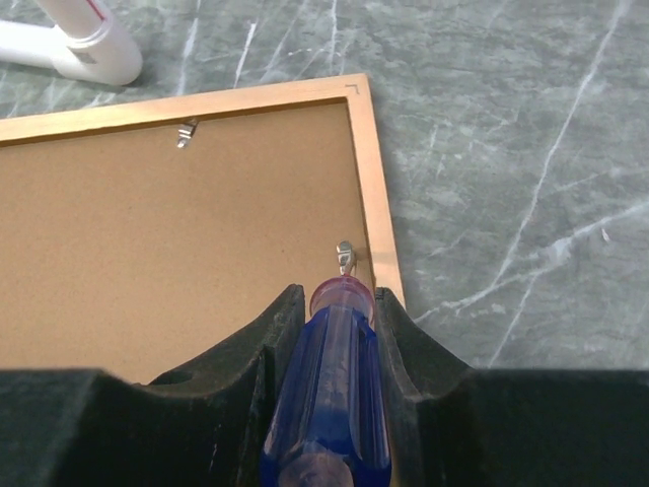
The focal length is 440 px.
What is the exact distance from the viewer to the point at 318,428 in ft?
0.290

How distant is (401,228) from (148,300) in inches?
6.17

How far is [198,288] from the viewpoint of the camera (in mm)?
266

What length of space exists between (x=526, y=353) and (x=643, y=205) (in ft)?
0.407

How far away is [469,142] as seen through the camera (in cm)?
28.2

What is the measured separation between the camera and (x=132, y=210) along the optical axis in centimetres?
28.0

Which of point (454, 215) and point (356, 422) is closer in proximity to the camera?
point (356, 422)

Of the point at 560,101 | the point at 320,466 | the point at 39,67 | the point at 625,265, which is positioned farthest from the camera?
the point at 39,67

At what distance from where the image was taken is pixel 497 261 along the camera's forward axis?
0.868 feet

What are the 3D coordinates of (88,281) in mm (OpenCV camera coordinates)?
(-138, 22, 268)

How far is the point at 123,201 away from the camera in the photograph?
11.09 inches

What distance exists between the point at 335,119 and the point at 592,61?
0.604 feet

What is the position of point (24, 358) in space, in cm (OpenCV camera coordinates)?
(-16.9, 6.5, 26.0)

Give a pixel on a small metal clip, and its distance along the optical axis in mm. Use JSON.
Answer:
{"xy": [346, 254], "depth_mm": 263}

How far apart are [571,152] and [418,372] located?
0.261 meters

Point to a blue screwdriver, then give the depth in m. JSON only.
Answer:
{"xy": [330, 396], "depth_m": 0.097}

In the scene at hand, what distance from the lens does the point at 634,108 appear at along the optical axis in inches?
11.01

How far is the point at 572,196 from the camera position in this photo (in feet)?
0.886
